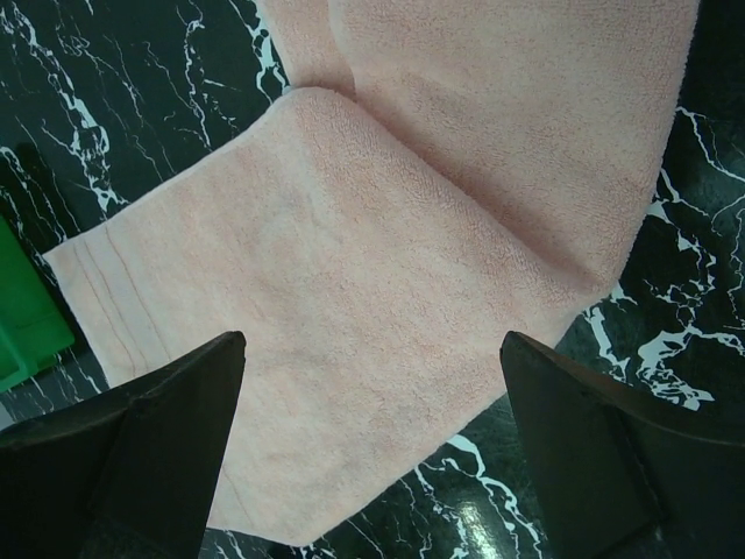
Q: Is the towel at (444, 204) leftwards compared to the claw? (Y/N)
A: N
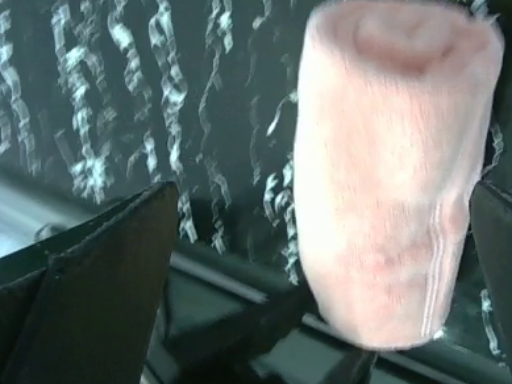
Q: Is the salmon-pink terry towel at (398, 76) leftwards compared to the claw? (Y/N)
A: N
